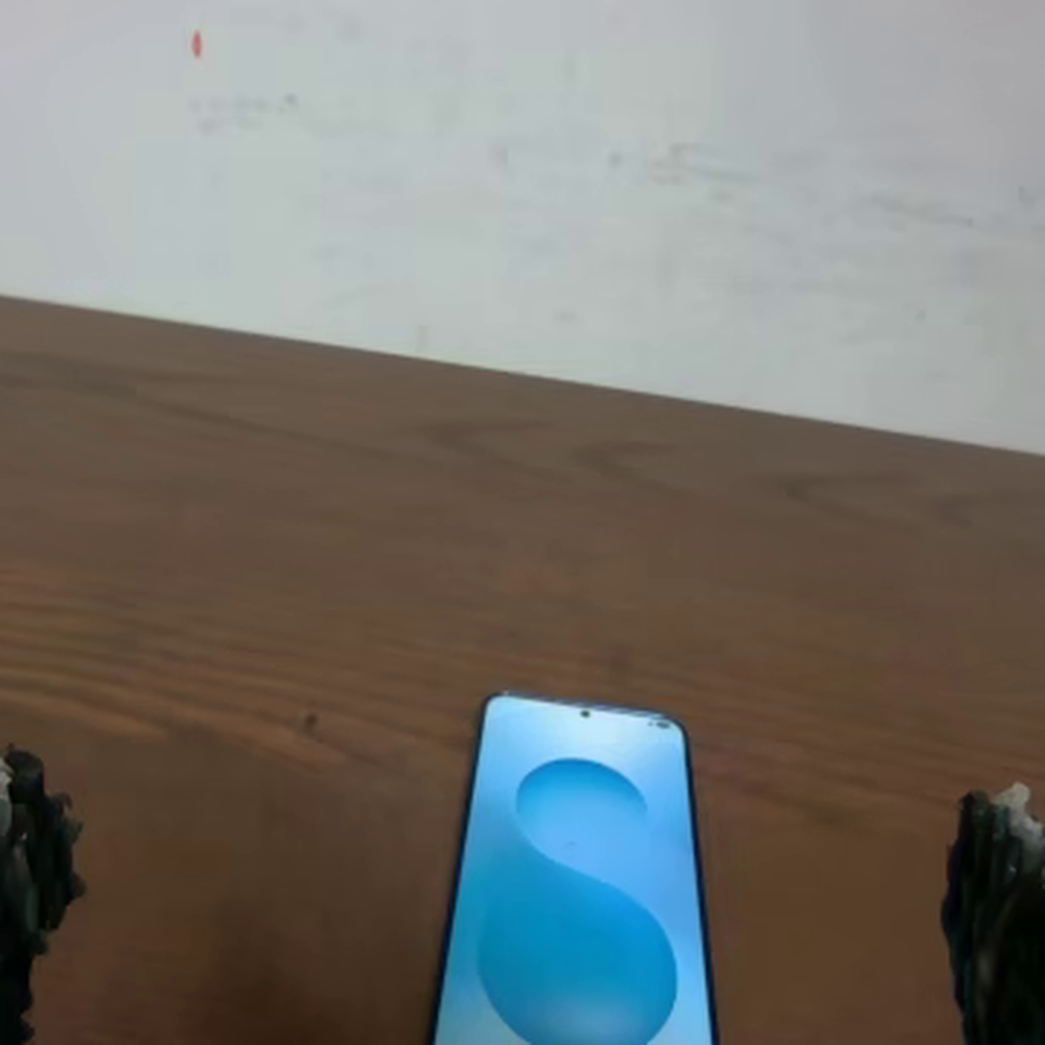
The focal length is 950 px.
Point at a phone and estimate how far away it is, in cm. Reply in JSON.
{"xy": [576, 939], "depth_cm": 26.4}
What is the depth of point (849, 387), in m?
0.609
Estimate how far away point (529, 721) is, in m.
0.333
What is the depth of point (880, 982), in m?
0.275
